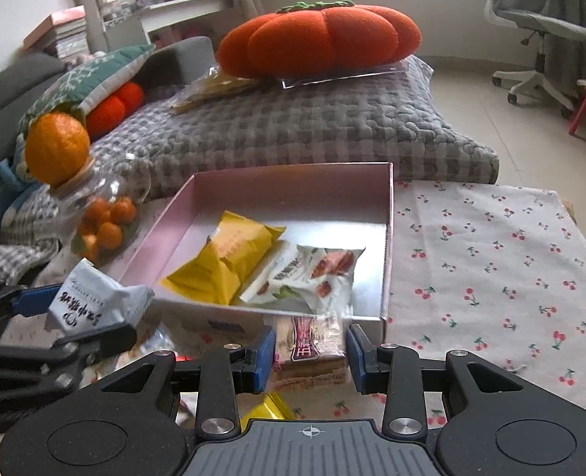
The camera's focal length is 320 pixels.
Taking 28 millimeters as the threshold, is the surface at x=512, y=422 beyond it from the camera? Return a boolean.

True

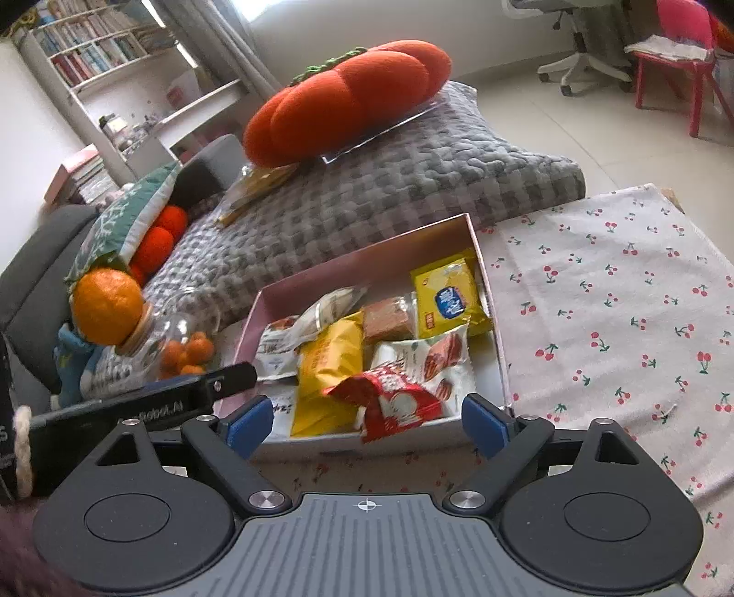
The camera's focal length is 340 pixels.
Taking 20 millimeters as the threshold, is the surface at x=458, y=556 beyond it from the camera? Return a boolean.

True

